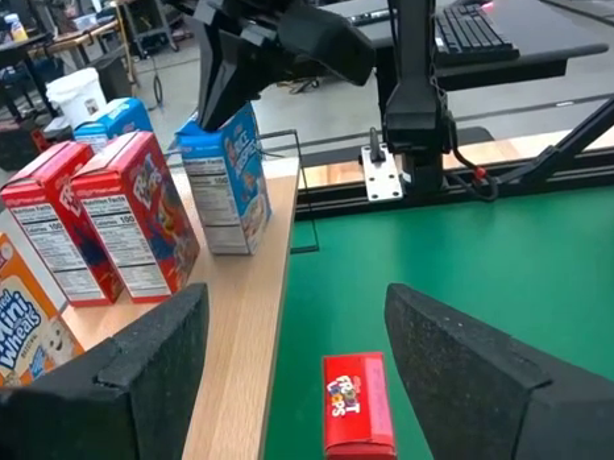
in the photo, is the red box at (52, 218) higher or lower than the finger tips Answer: Higher
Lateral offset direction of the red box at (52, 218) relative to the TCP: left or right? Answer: Left
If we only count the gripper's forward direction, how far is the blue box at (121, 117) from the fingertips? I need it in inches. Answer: 12.7 inches
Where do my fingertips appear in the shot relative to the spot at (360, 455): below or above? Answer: Above
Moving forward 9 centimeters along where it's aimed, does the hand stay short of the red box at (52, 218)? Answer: Yes
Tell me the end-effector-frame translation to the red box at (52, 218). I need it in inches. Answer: Left by 6.5 inches, down by 1.8 inches, forward by 8.0 inches
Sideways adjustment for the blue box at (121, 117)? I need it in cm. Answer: Left by 14.3 centimeters
